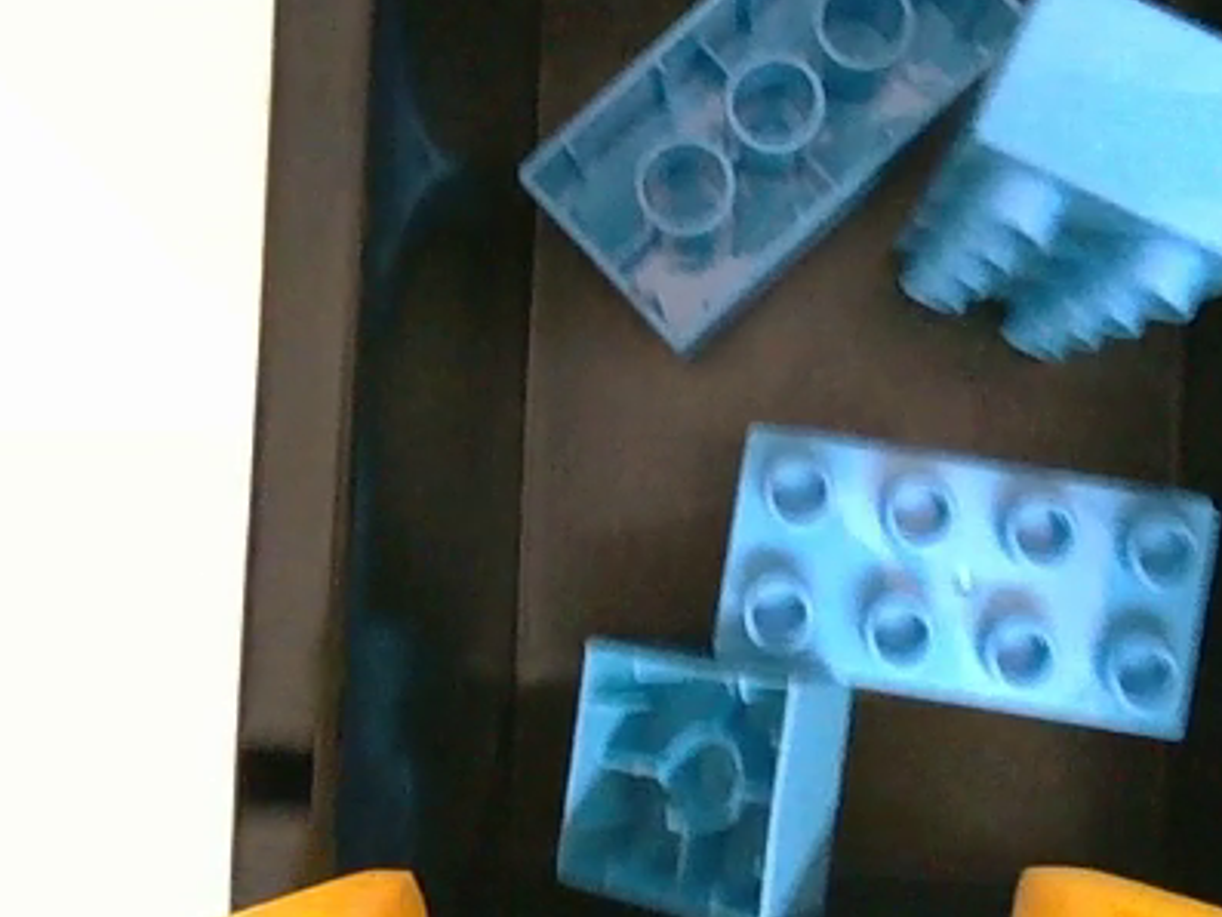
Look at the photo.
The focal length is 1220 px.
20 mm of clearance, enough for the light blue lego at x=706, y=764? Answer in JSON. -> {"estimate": false}
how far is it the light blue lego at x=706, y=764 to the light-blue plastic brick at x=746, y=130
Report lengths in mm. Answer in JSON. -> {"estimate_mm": 86}
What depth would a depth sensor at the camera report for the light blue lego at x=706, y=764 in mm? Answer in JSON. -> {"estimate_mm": 162}
